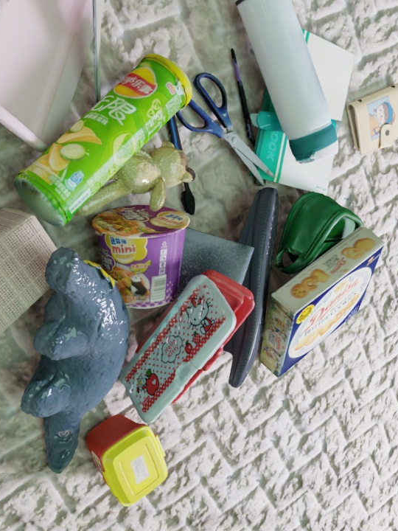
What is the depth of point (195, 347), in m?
0.76
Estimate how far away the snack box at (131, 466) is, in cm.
85.2
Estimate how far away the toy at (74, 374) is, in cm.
74.9
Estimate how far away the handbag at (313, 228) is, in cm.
95.8
